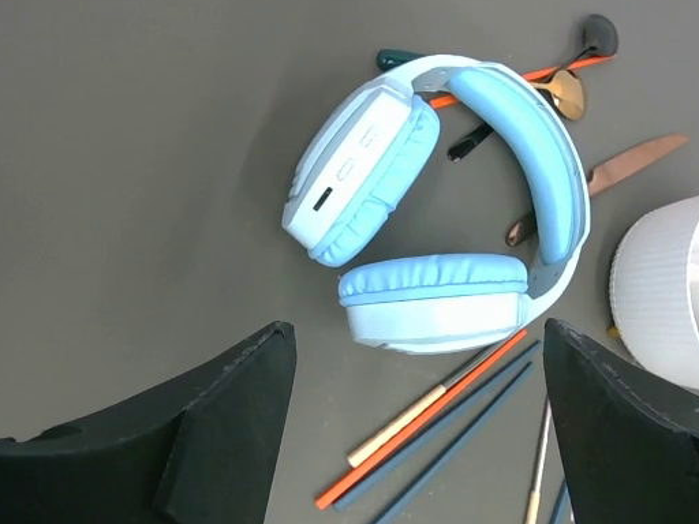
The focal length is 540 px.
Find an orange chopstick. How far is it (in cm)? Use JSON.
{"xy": [393, 444], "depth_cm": 35.3}
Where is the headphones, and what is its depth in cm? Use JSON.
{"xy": [438, 303], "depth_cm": 28.5}
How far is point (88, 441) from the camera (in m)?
0.069
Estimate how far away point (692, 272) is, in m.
0.361
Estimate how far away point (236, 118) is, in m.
0.345
